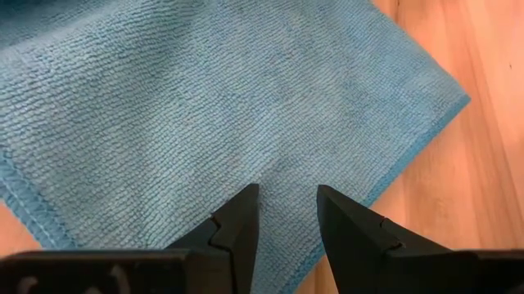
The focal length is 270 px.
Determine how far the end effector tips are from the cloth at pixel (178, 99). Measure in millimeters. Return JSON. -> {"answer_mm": 64}
